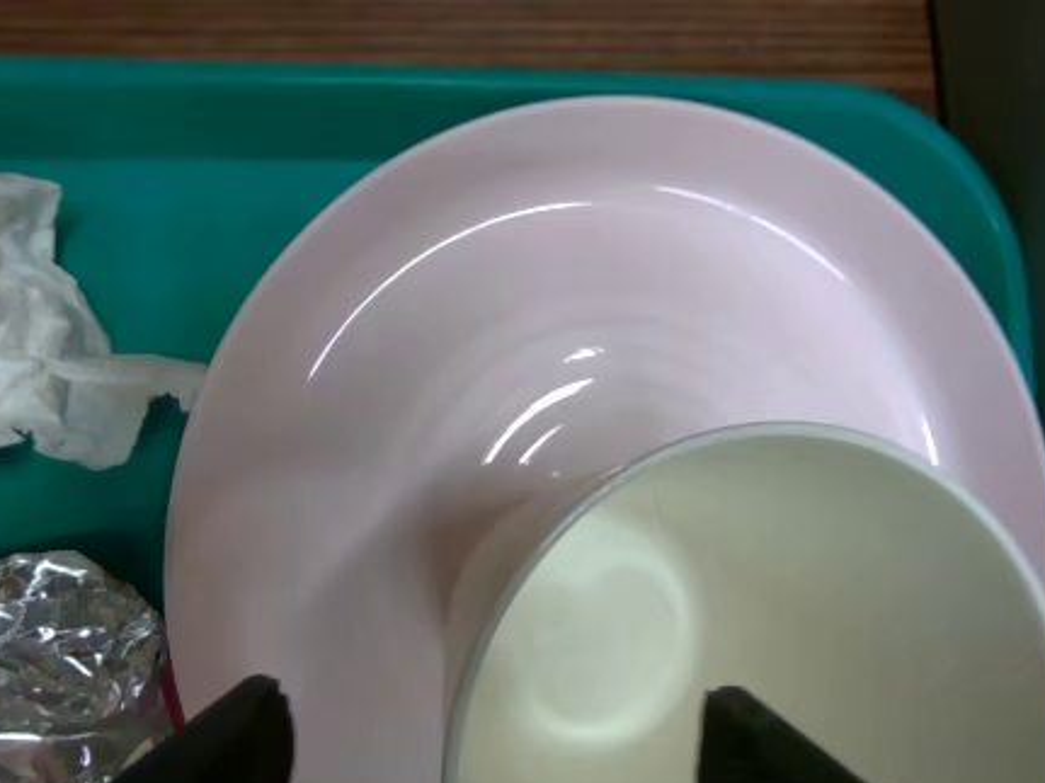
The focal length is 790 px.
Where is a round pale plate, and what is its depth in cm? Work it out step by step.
Location: (617, 277)
Opposite edges: (169, 621), (961, 272)
Size in the image = sqrt((961 - 169)^2 + (621 - 272)^2) = 865 px
True size: about 18.0 cm
Distance from the camera = focal length * true size / size in the image = 790 * 18.0 / 865 = 16.4 cm
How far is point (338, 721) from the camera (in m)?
0.160
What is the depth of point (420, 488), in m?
0.168
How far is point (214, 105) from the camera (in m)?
0.163
